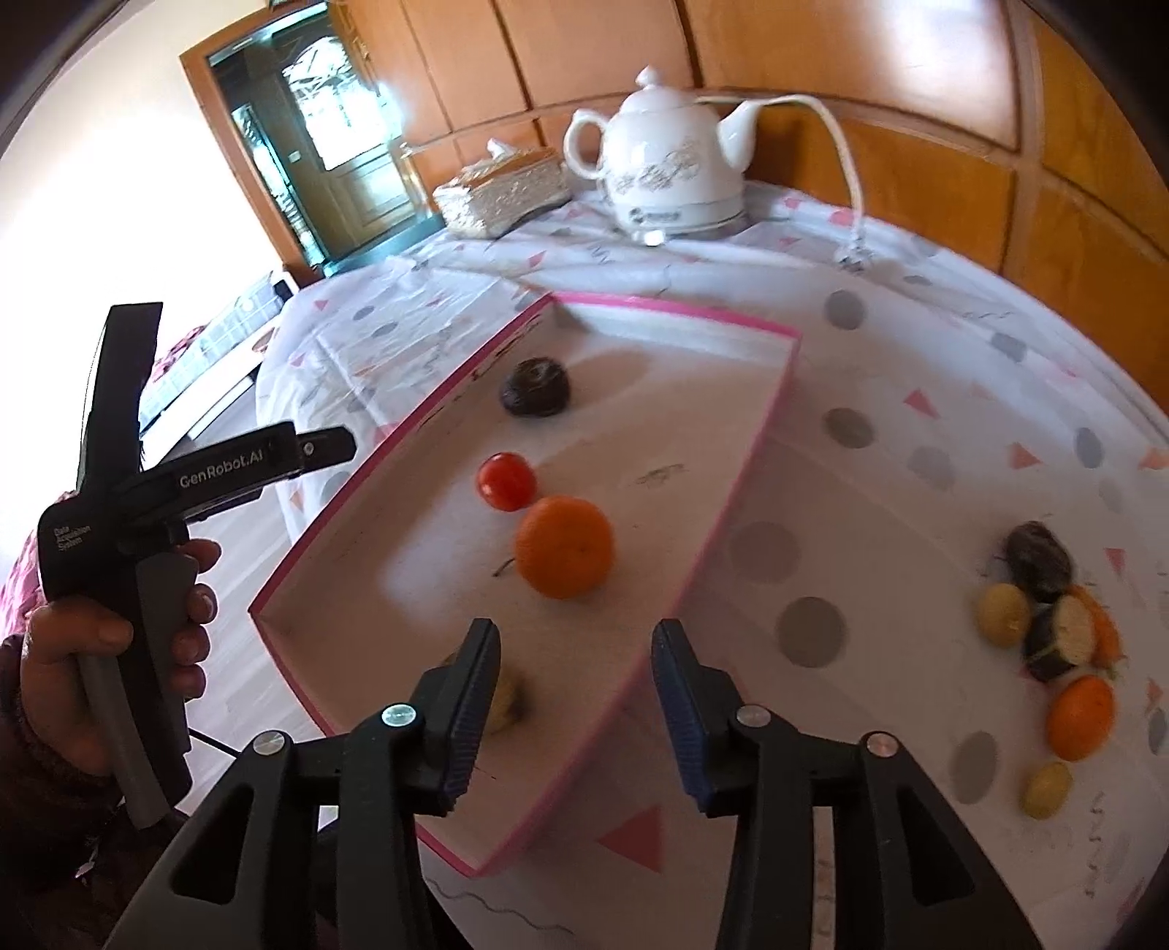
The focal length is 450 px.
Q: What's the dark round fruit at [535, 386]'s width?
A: 4.0 cm
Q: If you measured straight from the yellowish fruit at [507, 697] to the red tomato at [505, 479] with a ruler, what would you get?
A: 9.8 cm
